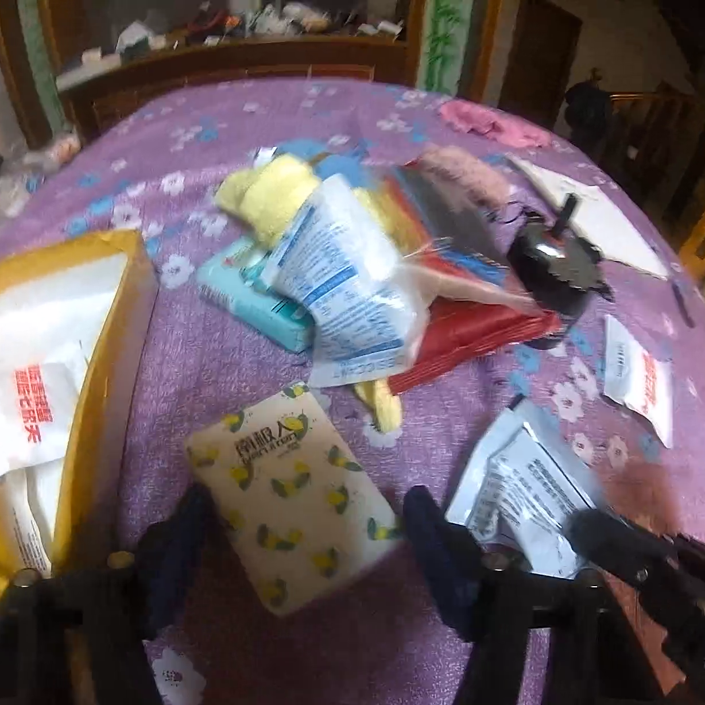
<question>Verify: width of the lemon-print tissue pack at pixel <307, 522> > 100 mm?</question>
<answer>No.</answer>
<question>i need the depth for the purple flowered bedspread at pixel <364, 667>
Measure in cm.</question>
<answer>The camera is 10.1 cm from the purple flowered bedspread at pixel <364, 667>.</answer>
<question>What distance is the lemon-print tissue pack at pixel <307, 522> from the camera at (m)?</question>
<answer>The camera is 0.109 m from the lemon-print tissue pack at pixel <307, 522>.</answer>
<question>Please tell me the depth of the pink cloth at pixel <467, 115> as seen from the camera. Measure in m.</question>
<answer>Close to 0.366 m.</answer>
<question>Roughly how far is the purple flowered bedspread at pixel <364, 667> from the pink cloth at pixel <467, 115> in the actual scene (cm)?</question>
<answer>Best guess: 63.0 cm.</answer>
